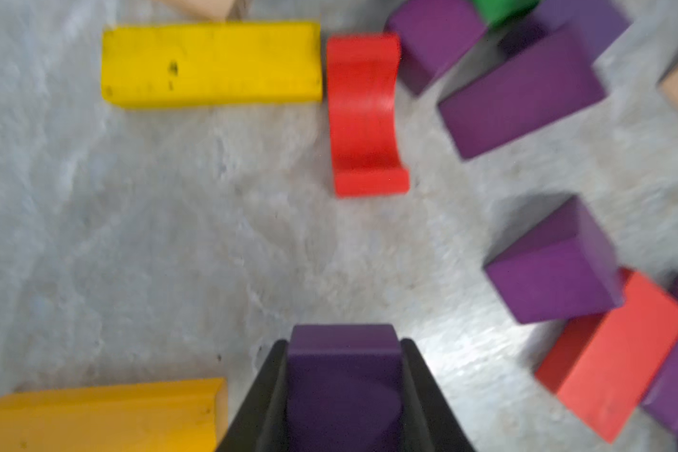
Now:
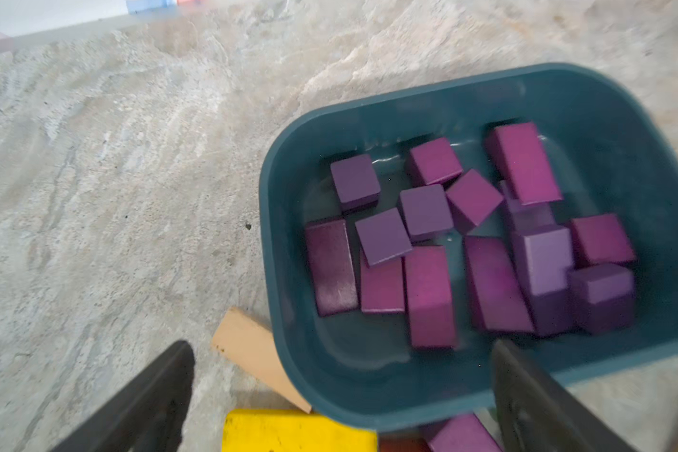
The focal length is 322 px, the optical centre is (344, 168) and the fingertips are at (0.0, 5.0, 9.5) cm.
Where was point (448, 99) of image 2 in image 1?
out of view
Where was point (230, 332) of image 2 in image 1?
out of view
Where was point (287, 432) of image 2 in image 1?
[194, 42]
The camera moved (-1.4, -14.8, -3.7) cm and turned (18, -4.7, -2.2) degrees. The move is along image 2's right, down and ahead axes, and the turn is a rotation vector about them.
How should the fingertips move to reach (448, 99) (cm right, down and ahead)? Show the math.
Match in image 1: out of view, so can't triangulate
Estimated depth ≈ 21.7 cm
Right of the camera ≈ 7.0 cm
Down from the camera ≈ -4.4 cm
Offset = (right, down, depth) − fingertips = (7.0, -4.4, 21.7) − (0.0, 5.0, 9.5) = (7.0, -9.4, 12.2) cm
If I closed now, would that point be between the fingertips? no
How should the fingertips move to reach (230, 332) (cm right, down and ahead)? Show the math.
Match in image 1: out of view, so can't triangulate
Estimated depth ≈ 20.5 cm
Right of the camera ≈ -7.2 cm
Down from the camera ≈ 9.7 cm
Offset = (right, down, depth) − fingertips = (-7.2, 9.7, 20.5) − (0.0, 5.0, 9.5) = (-7.2, 4.7, 11.0) cm
If I closed now, would that point be between the fingertips? no
